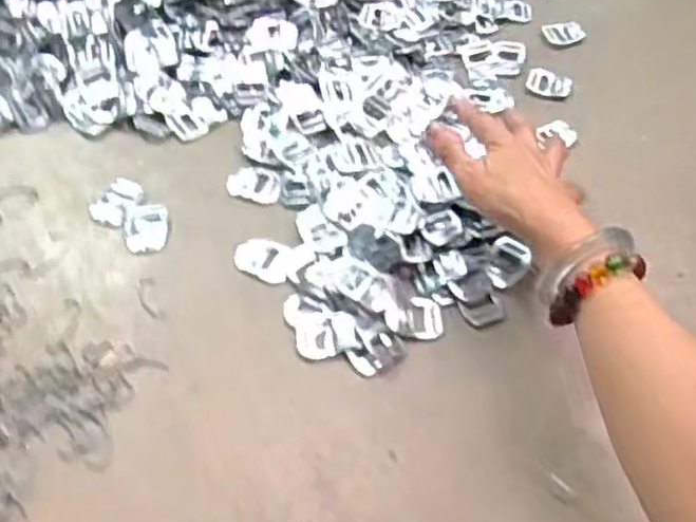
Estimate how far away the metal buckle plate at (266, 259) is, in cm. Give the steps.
Opposite edges: (233, 258), (291, 258)
Real size ≈ 4.1 cm
Apparent size = 291 − 233 = 58 px
Focal length ≈ 730 px
Distance = focal length × real size / apparent size = 730 × 4.1 / 58 = 51.6 cm
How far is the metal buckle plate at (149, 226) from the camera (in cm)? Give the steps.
Opposite edges: (146, 204), (146, 254)
Real size ≈ 3.7 cm
Apparent size = 254 − 204 = 50 px
Distance = focal length × real size / apparent size = 730 × 3.7 / 50 = 54.0 cm
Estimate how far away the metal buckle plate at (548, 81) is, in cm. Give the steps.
Opposite edges: (526, 77), (571, 94)
Real size ≈ 4.2 cm
Apparent size = √((571 − 526)² + (94 − 77)²) = 48 px
Distance = focal length × real size / apparent size = 730 × 4.2 / 48 = 63.9 cm
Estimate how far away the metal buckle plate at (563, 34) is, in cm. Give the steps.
Opposite edges: (543, 37), (585, 31)
Real size ≈ 4.1 cm
Apparent size = √((585 − 543)² + (37 − 31)²) = 42 px
Distance = focal length × real size / apparent size = 730 × 4.1 / 42 = 71.3 cm
